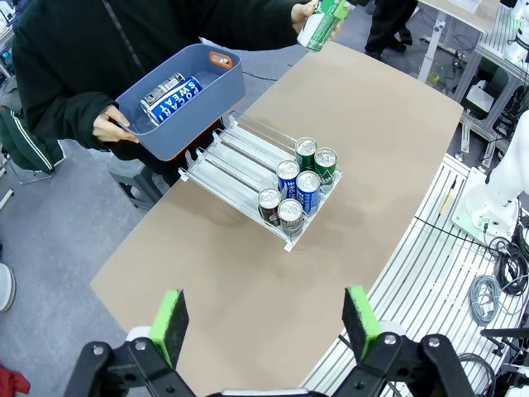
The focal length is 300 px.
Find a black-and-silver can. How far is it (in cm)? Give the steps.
Location: (291, 211)
Opposite edges: (280, 218), (301, 216)
Size in the image = √((301 - 280)² + (218 - 216)²) = 21 px
True size ≈ 4.5 cm
Depth = focal length · true size / size in the image = 300 · 4.5 / 21 = 64.3 cm
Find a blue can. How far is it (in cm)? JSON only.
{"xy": [180, 94], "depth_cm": 62.4}
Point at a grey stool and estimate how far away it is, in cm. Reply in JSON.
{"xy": [131, 174], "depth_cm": 145.1}
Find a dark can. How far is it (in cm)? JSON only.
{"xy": [269, 198], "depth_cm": 64.1}
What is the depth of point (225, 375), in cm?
60.2
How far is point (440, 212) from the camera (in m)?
0.843
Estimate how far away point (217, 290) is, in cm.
69.1
